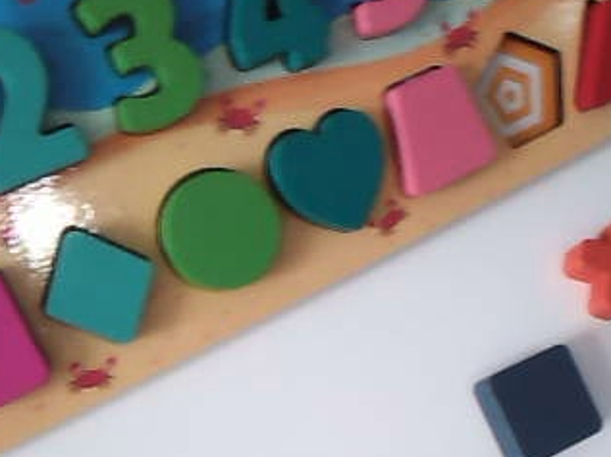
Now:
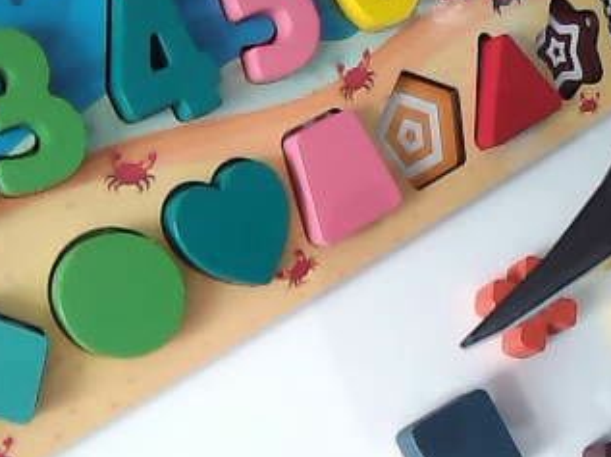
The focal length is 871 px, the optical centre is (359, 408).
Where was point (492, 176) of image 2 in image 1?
[590, 139]
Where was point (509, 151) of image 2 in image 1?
[609, 115]
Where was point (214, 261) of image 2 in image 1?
[310, 205]
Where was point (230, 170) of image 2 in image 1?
[331, 120]
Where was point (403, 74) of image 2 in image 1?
[507, 35]
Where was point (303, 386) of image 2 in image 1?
[388, 332]
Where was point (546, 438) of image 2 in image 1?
out of view
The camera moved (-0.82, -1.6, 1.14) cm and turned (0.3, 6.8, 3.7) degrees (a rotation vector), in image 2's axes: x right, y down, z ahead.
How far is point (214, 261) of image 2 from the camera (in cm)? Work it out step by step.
Same point in image 1: (310, 205)
Lens distortion: small
Without the rotation = (310, 205) rotated by (-0.3, -6.8, -3.7) degrees = (192, 214)
Disparity in y = 214 - 261 = -47 px
Pixels from centre = 214 - 408 = -194 px
Depth = (focal length * move down - pixels from centre * move ahead) / disparity = (871 * (-1.6) - (-194) * 1.14) / (-47) = (-1393.6 - (-221.16)) / (-47) = -1172.44 / (-47) = 24.9 cm
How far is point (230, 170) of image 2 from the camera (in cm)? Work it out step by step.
Same point in image 1: (331, 120)
Lens distortion: small
Without the rotation = (331, 120) rotated by (-0.3, -6.8, -3.7) degrees = (208, 127)
Disparity in y = 127 - 170 = -43 px
Pixels from centre = 127 - 408 = -281 px
Depth = (focal length * move down - pixels from centre * move ahead) / disparity = (871 * (-1.6) - (-281) * 1.14) / (-43) = (-1393.6 - (-320.34)) / (-43) = -1073.26 / (-43) = 25.0 cm
